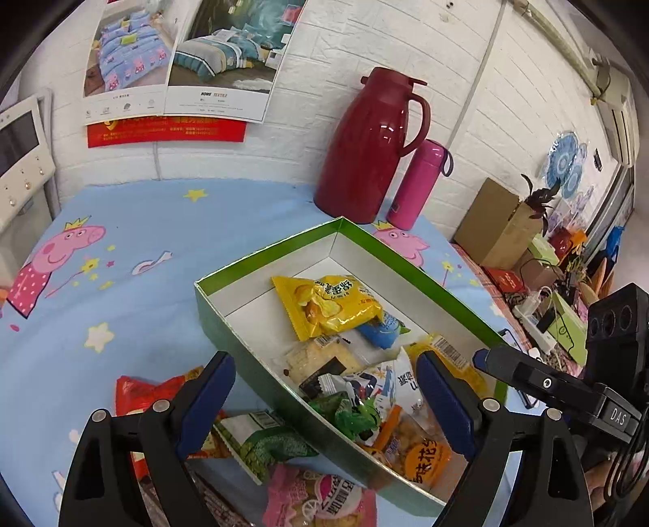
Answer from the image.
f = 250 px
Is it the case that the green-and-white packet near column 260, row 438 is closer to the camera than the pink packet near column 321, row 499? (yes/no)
no
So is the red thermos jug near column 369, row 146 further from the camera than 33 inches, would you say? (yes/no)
no
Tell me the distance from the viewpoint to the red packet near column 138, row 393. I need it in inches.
5.1
